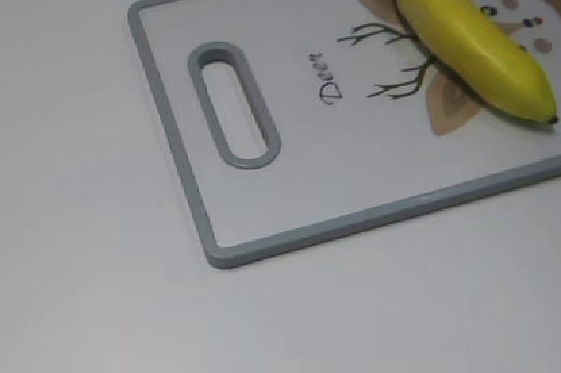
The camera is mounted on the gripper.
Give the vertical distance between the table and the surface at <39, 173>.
0.0 cm
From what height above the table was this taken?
33.0 cm
